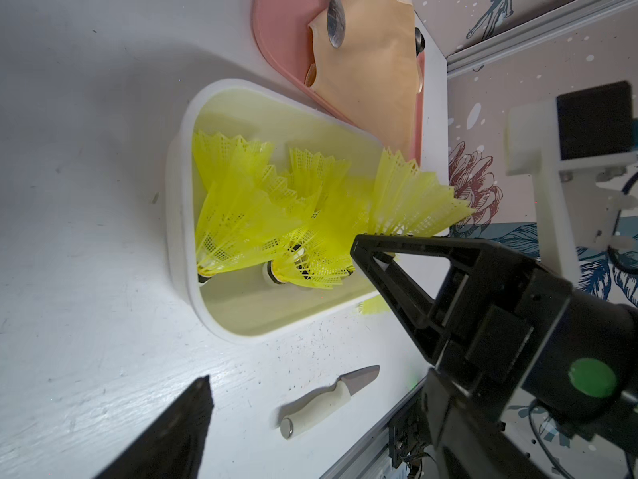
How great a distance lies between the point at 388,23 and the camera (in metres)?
0.411

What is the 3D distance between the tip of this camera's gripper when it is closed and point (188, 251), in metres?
0.097

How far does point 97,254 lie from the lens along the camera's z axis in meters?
0.169

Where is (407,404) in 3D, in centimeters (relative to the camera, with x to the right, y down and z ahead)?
(15.7, 27.2, 47.6)

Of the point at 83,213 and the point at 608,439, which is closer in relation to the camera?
the point at 608,439

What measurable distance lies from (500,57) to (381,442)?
2.810 feet

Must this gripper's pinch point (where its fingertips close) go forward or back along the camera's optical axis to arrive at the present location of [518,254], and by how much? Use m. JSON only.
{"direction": "forward", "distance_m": 0.030}

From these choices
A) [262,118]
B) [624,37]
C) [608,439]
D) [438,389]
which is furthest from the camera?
[624,37]

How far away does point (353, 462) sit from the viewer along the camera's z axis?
36.3 cm

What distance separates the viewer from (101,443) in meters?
0.170

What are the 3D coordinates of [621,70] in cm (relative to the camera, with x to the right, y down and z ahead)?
(61.7, -32.1, 52.9)

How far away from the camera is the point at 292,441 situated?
28.5 centimetres

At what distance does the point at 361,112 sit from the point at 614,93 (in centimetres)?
29.0

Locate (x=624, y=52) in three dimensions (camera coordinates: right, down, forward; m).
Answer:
(0.619, -0.355, 0.525)

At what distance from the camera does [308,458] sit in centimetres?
30.1

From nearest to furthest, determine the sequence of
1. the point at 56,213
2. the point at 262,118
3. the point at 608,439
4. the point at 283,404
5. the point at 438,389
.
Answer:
the point at 438,389, the point at 608,439, the point at 56,213, the point at 262,118, the point at 283,404

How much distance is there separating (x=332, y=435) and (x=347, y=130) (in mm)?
330

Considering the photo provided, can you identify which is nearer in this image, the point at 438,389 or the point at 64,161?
the point at 438,389

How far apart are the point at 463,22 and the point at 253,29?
641 millimetres

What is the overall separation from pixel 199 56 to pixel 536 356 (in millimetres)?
283

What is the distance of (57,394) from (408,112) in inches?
20.41

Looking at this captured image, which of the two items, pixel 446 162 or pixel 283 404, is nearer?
pixel 283 404

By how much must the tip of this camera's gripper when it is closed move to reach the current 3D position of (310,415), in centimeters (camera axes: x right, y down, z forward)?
(-1.0, 12.3, 18.7)

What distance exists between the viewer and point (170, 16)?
7.85 inches

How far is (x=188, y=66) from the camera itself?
20.9 cm

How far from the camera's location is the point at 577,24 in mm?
567

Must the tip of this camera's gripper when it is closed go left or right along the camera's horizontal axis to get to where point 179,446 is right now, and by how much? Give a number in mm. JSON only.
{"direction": "left", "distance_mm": 40}
